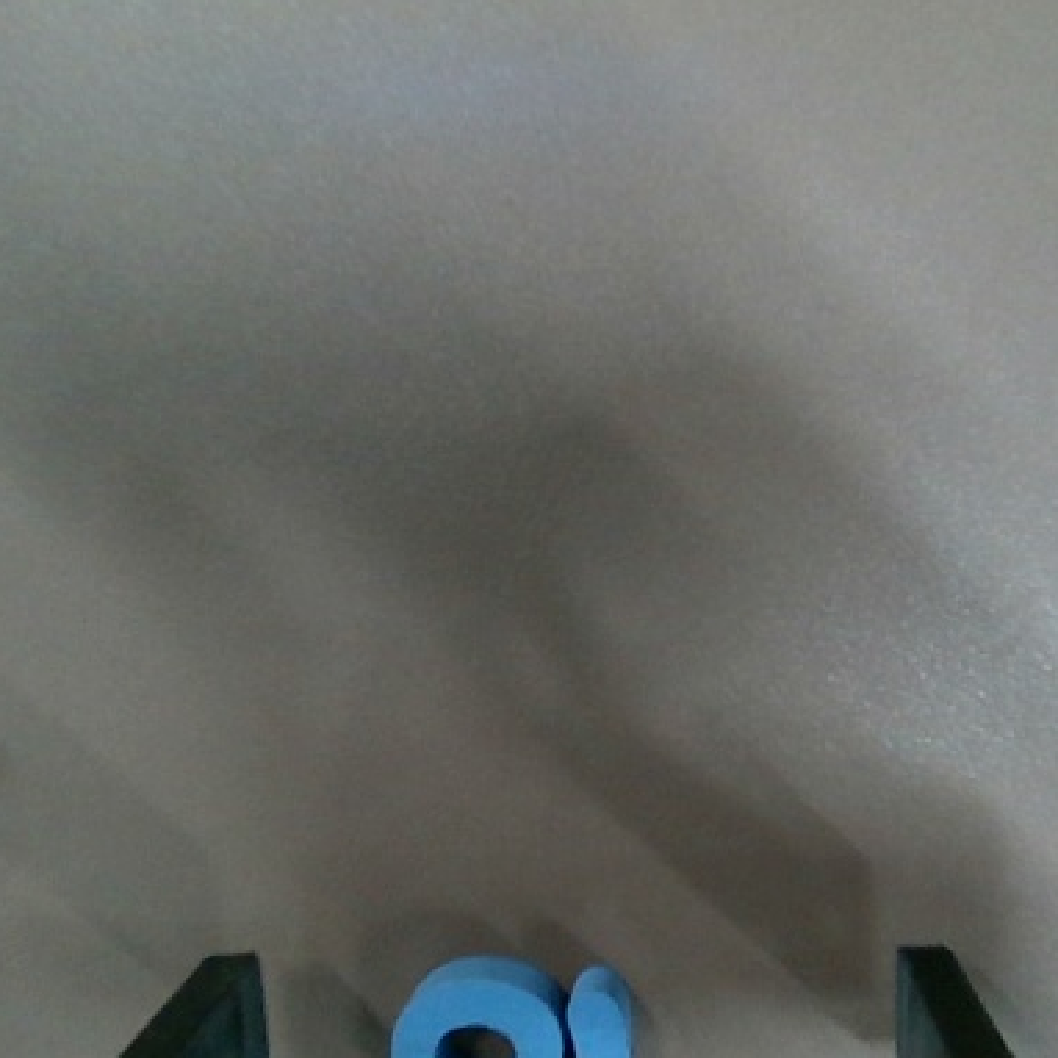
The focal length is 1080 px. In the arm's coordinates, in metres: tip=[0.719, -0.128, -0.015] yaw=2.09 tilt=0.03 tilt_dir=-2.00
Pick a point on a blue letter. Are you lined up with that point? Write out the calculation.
Blue letter: at (510, 1048)
Where the gripper would land: (584, 967)
Offset right in the picture ≈ -0.010 m
Offset up in the picture ≈ -0.006 m
Picture right, in the arm's axes = (cos(yaw), sin(yaw)) = (cos(2.09), sin(2.09)) = (-0.496, 0.868)
Picture up, in the arm's axes = (-sin(yaw), cos(yaw)) = (-0.868, -0.496)
Move = offset right × picture right + offset up × picture up = -0.010 × (-0.496, 0.868) + (-0.006) × (-0.868, -0.496) = (0.010, -0.006) m
New position = tip + move = (0.719, -0.128) + (0.010, -0.006) = (0.729, -0.134) m
Distance to move = √(0.010² + (-0.006)²) = 0.012 m
Lined up (within 0.02 m)? 0.012 < 0.02, so yes
